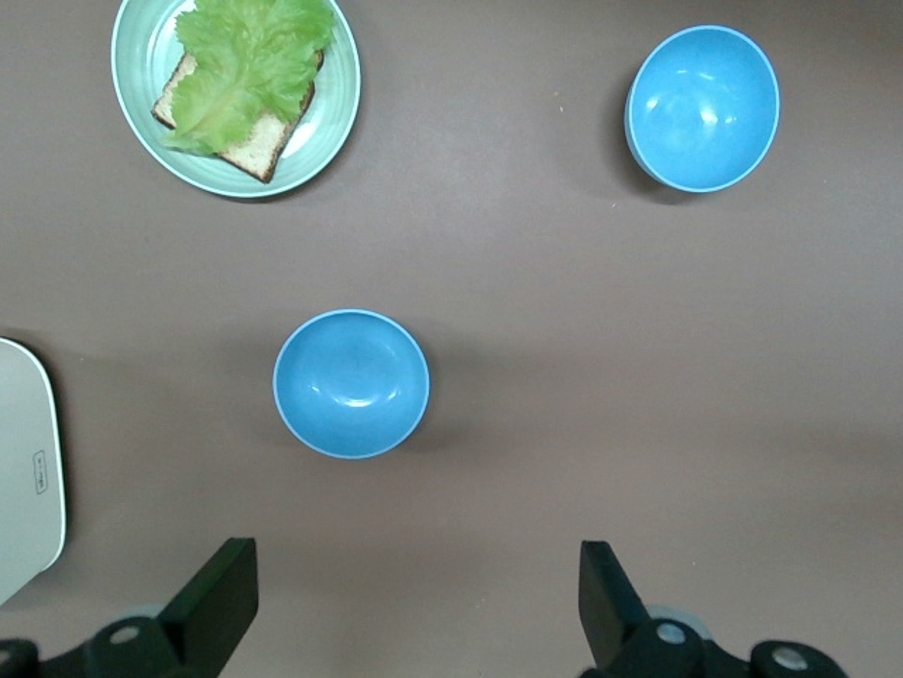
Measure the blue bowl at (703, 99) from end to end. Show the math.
Real span ≈ 13.2 cm
Opposite edges: (636, 75), (770, 142)
Apparent span = √((770 − 636)² + (142 − 75)²) = 150 px
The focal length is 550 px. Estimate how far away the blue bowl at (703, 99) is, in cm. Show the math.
Depth = focal length × real span / apparent span = 550 × 13.2 / 150 = 48.4 cm
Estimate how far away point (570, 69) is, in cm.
49.8
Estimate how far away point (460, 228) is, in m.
0.515
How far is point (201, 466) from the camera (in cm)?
53.5
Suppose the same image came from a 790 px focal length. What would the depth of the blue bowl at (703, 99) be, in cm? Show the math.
Depth = focal length × real span / apparent span = 790 × 13.2 / 150 = 69.5 cm
